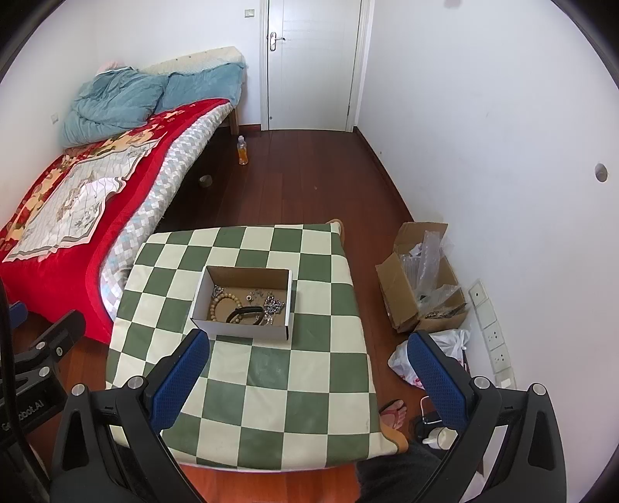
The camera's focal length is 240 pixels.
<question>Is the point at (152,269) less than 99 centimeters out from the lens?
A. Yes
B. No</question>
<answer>A</answer>
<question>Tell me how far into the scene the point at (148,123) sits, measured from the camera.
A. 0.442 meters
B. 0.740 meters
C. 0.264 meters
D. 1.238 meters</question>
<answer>D</answer>
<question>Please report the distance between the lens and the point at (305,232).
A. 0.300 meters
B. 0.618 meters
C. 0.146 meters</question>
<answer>B</answer>
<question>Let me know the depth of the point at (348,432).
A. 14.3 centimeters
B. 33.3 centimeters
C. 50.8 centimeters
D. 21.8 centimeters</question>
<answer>B</answer>
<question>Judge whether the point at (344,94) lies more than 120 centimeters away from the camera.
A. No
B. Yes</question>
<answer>B</answer>
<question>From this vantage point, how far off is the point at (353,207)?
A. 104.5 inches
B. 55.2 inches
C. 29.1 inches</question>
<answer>B</answer>
